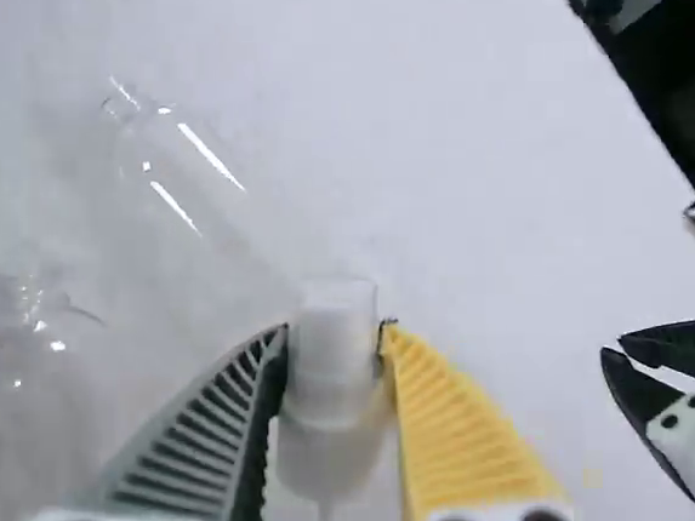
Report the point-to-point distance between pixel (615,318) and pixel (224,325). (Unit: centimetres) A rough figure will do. about 27 centimetres
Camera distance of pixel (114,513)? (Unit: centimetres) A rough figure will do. about 8 centimetres
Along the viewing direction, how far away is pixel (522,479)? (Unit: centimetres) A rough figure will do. about 9 centimetres
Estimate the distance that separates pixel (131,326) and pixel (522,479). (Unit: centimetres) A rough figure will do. about 16 centimetres
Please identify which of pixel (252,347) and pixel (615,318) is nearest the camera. pixel (252,347)
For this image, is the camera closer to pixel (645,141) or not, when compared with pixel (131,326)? no
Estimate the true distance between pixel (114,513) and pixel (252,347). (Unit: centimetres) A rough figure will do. about 5 centimetres
